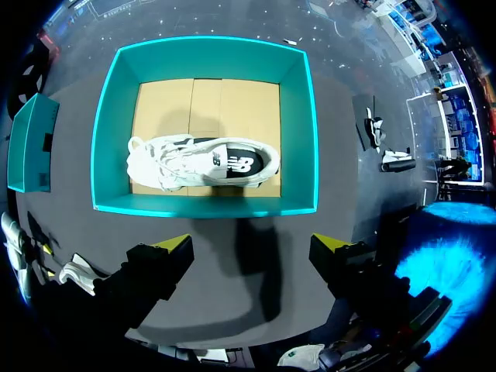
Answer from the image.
What gripper opening do I need for the white shoe? about 71 mm
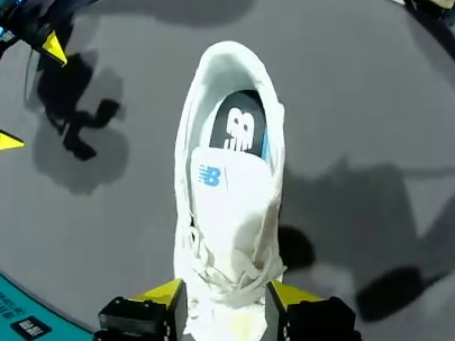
What gripper opening do I need for the tongue? about 54 mm
